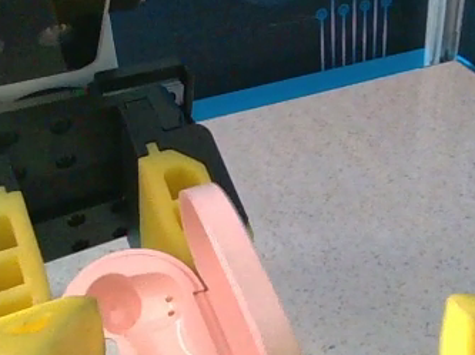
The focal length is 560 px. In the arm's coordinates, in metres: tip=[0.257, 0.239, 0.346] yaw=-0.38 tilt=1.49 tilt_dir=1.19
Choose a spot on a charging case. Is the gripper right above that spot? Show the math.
Charging case: pixel (193, 335)
Where the gripper would land: below the picture
Error right in the picture ~ -0.021 m
Error up in the picture ~ 0.031 m
Picture right, in the arm's axes = (cos(yaw), sin(yaw)) = (cos(-0.38), sin(-0.38)) = (0.929, -0.371)
Picture up, in the arm's axes = (-sin(yaw), cos(yaw)) = (0.371, 0.929)
Move = error right * picture right + error up * picture up = -0.021 * (0.929, -0.371) + 0.031 * (0.371, 0.929) = (-0.008, 0.037) m
New position = tip + move = (0.257, 0.239) + (-0.008, 0.037) = (0.249, 0.276) m
Length of the move = sqrt((-0.008)**2 + 0.037**2) = 0.038 m
Lined up (within 0.02 m)? 0.038 >= 0.02, so no
